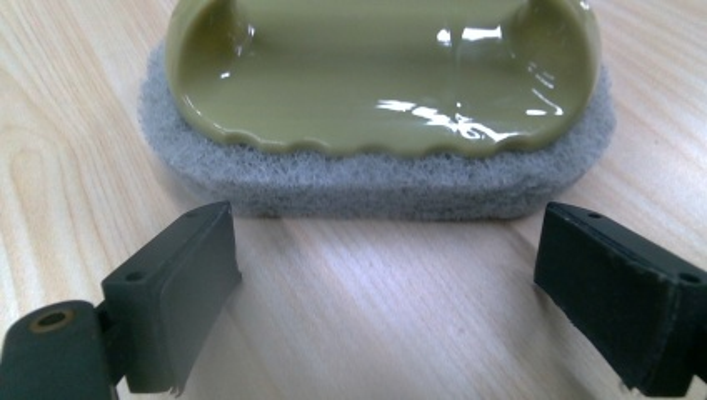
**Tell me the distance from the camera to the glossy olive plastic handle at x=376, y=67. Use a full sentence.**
The depth of the glossy olive plastic handle at x=376, y=67 is 3.7 inches.

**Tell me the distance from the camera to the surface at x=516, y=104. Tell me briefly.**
The depth of the surface at x=516, y=104 is 3.5 inches.

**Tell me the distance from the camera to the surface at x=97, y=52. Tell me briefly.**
The depth of the surface at x=97, y=52 is 5.7 inches.

